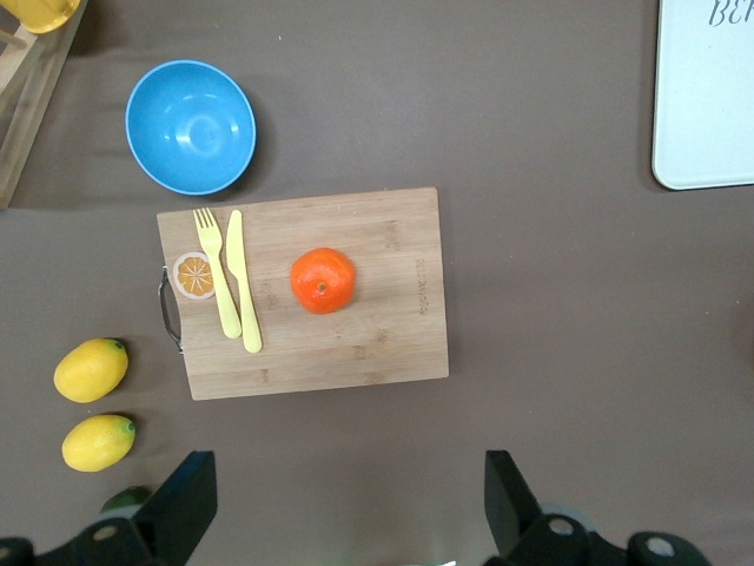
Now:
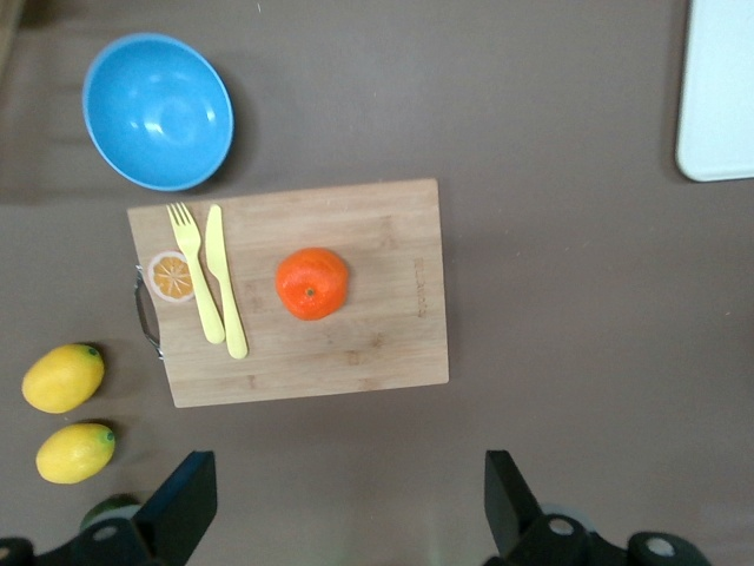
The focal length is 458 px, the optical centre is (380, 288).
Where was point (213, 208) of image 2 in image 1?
[234, 212]
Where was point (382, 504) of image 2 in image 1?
[386, 498]
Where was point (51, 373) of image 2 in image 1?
[81, 362]
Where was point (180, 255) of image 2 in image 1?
[203, 255]
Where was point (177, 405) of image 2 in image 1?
[194, 397]
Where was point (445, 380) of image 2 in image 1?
[446, 374]
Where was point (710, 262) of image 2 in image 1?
[690, 264]
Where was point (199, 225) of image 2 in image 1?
[221, 228]
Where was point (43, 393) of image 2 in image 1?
[72, 382]
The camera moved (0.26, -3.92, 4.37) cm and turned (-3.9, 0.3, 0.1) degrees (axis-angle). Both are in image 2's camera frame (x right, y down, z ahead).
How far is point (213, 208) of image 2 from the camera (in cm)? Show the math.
Match in image 1: (234, 212)
Lens distortion: small
Corrected for the turn = (234, 212) rotated by (3.9, -0.3, -0.1) degrees = (229, 180)
Parallax in y = 180 - 208 = -28 px
Pixels from centre = 180 - 288 = -108 px
Depth = (focal length * move down - pixels from centre * move ahead) / parallax = (458 * (-3.92) - (-108) * 4.37) / (-28) = (-1795.36 - (-471.96)) / (-28) = -1323.4 / (-28) = 47.3 cm
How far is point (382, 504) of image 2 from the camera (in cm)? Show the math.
Match in image 1: (386, 498)
Lens distortion: small
Corrected for the turn = (386, 498) rotated by (3.9, -0.3, -0.1) degrees = (384, 461)
Parallax in y = 461 - 504 = -43 px
Pixels from centre = 461 - 288 = 173 px
Depth = (focal length * move down - pixels from centre * move ahead) / parallax = (458 * (-3.92) - 173 * 4.37) / (-43) = (-1795.36 - 756.01) / (-43) = -2551.37 / (-43) = 59.3 cm
